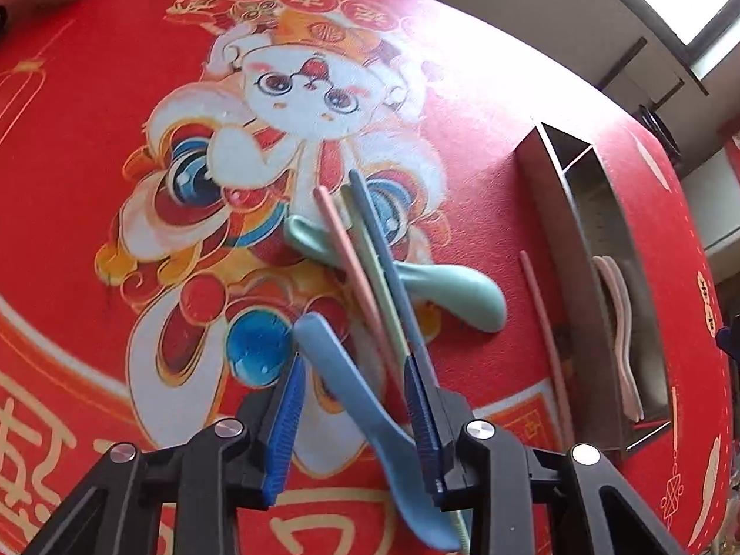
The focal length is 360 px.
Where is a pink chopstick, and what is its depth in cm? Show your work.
Location: (344, 247)
Edges: (319, 186), (400, 382)
Size in pixels = √((400 - 319)² + (382 - 186)²) = 212 px
Actual size ≈ 11.4 cm
Distance = focal length · actual size / size in pixels = 360 · 11.4 / 212 = 19.4 cm
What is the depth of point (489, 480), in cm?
6.1
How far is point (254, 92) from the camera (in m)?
0.237
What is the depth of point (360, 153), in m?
0.241
